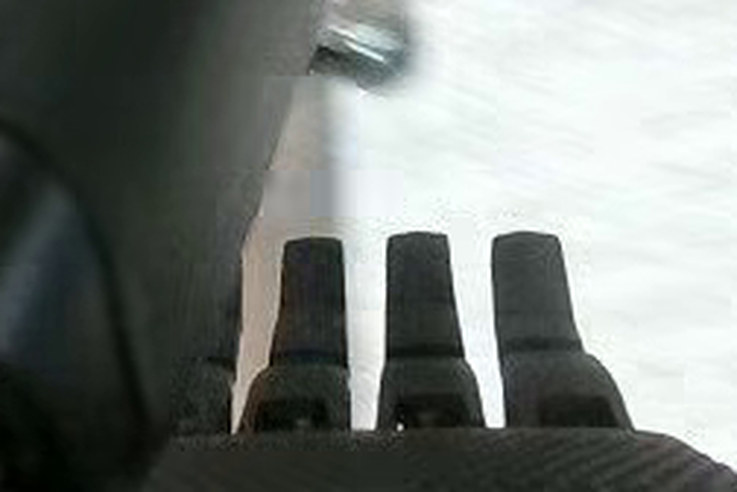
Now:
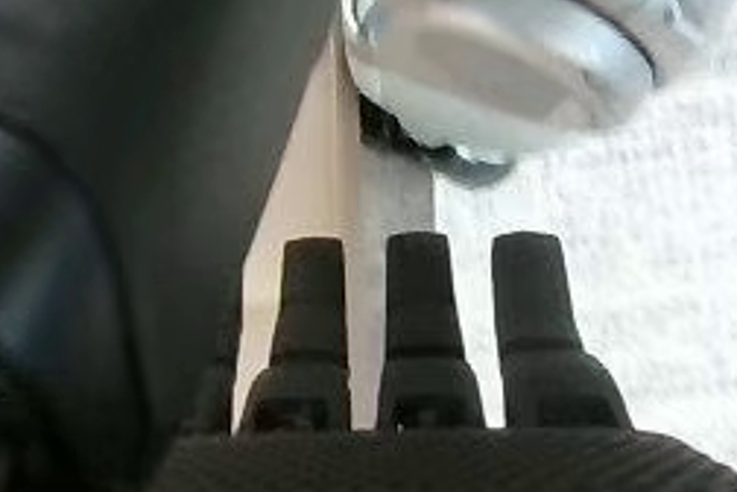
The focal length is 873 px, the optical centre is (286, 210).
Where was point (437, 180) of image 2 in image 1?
[356, 85]
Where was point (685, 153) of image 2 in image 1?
[589, 39]
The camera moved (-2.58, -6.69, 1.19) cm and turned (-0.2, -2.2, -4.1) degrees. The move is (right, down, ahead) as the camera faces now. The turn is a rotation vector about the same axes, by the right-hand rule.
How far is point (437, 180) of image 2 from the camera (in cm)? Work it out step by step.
Match in image 1: (356, 85)
Lens distortion: small
Corrected for the turn = (356, 85) rotated by (0.2, 2.2, 4.1) degrees = (399, 88)
Disparity in y = 88 - 180 = -92 px
Pixels from centre = 88 - 210 = -122 px
Depth = (focal length × move down - pixels from centre × move ahead) / disparity = (873 × (-6.69) - (-122) × 1.19) / (-92) = (-5840.37 - (-145.18)) / (-92) = -5695.19 / (-92) = 61.9 cm
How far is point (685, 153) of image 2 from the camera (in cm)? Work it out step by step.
Match in image 1: (589, 39)
Lens distortion: small
Corrected for the turn = (589, 39) rotated by (0.2, 2.2, 4.1) degrees = (639, 57)
Disparity in y = 57 - 153 = -96 px
Pixels from centre = 57 - 210 = -153 px
Depth = (focal length × move down - pixels from centre × move ahead) / disparity = (873 × (-6.69) - (-153) × 1.19) / (-96) = (-5840.37 - (-182.07)) / (-96) = -5658.3 / (-96) = 58.9 cm
